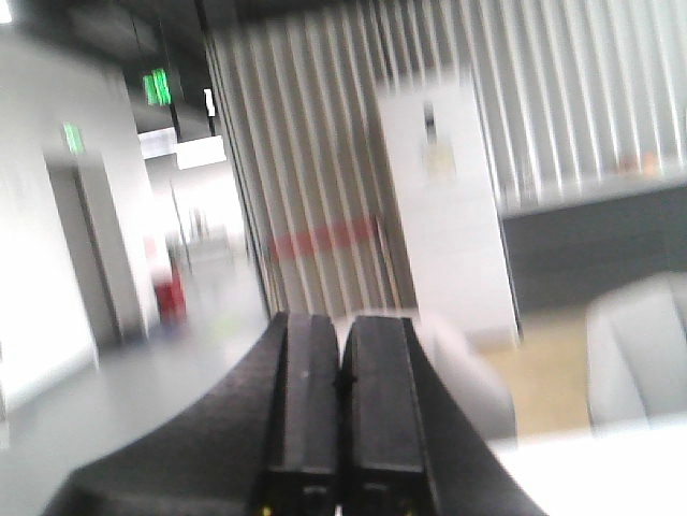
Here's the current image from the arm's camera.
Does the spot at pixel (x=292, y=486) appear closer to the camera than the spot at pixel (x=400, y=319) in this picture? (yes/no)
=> Yes
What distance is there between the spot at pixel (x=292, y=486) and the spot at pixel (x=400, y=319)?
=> 4.8 centimeters
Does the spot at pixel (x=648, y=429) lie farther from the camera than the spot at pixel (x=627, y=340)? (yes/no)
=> No
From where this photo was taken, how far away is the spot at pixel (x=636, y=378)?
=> 101.0 centimeters
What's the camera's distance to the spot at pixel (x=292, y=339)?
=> 10.1 centimeters
